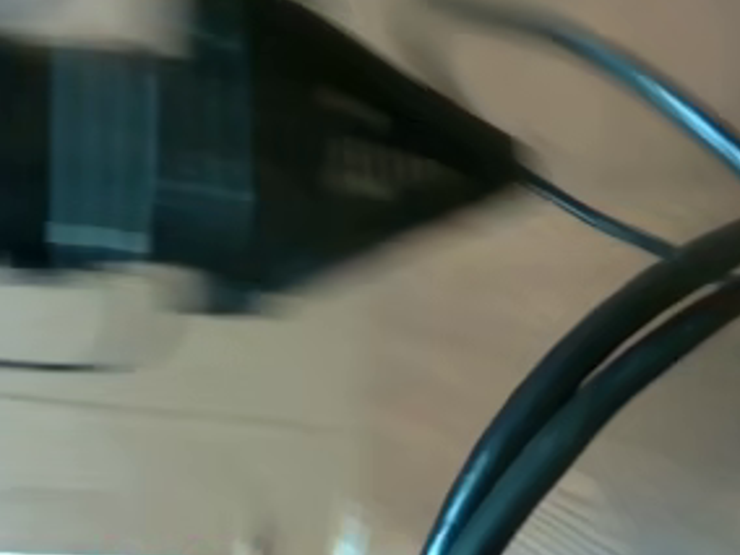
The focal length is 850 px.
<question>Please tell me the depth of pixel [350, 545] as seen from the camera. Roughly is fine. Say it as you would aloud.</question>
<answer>Eighty-six centimetres</answer>
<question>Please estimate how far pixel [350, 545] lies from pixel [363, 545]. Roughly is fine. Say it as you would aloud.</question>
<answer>Four centimetres</answer>
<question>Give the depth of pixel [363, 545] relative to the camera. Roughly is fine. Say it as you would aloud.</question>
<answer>Eighty-three centimetres</answer>
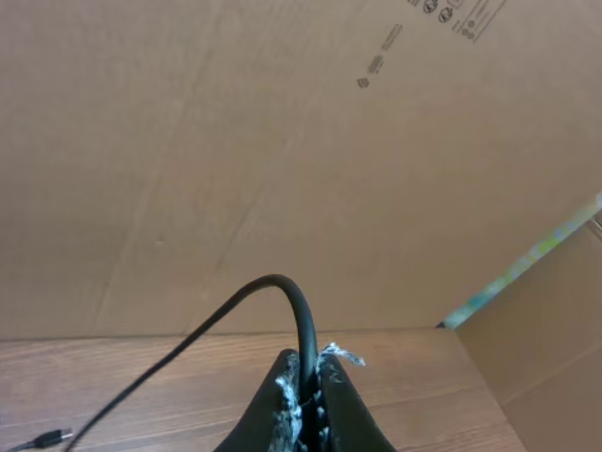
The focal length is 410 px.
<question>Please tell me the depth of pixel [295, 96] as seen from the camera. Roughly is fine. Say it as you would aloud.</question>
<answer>Forty-five centimetres</answer>
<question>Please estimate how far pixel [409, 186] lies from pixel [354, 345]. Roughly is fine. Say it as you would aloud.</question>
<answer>Forty-three centimetres</answer>
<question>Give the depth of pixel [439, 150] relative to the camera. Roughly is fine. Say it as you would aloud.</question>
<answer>Fifty-eight centimetres</answer>
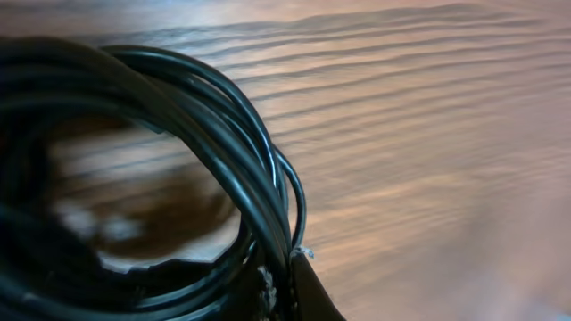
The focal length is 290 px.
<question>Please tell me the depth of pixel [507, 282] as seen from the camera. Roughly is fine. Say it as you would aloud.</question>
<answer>Thirty-seven centimetres</answer>
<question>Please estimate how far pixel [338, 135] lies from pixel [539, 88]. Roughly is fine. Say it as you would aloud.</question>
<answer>Twenty-four centimetres</answer>
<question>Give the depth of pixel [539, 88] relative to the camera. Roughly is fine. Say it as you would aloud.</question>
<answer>Twenty-seven centimetres</answer>
